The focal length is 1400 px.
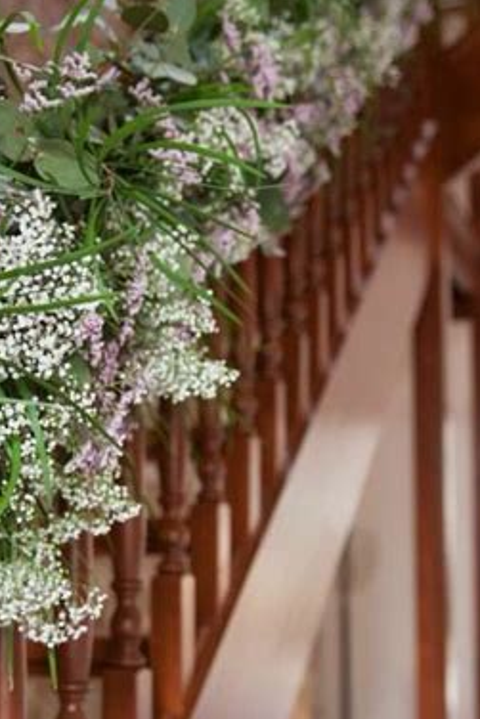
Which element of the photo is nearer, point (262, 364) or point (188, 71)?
point (188, 71)

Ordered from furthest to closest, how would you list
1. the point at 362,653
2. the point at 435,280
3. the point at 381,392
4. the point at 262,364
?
1. the point at 362,653
2. the point at 435,280
3. the point at 381,392
4. the point at 262,364

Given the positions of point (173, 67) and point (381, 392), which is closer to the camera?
point (173, 67)

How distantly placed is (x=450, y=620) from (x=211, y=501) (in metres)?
2.19

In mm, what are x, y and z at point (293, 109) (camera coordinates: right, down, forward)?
(70, -327, 1861)

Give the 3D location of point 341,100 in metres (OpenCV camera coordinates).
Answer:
(0.15, -0.37, 2.05)

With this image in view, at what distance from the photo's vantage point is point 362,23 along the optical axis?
7.15 feet

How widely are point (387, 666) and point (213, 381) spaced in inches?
217

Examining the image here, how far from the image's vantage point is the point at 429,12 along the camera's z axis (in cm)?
281

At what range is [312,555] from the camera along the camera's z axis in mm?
2426

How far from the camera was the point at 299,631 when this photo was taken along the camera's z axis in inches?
91.9

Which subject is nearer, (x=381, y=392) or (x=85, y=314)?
(x=85, y=314)

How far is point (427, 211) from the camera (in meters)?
3.82

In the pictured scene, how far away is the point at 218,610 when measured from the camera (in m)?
1.95

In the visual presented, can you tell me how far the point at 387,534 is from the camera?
666 centimetres

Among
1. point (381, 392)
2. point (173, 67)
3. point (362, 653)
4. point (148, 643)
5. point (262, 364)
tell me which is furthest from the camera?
point (362, 653)

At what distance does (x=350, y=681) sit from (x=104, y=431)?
18.7ft

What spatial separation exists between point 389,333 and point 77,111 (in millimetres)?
1944

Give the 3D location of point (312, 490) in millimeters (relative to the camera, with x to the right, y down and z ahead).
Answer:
(127, 229, 2443)

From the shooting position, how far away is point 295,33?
1.89 m

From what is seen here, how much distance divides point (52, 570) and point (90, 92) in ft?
1.56

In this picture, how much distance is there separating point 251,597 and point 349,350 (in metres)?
0.85

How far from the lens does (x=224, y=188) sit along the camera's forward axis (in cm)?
145
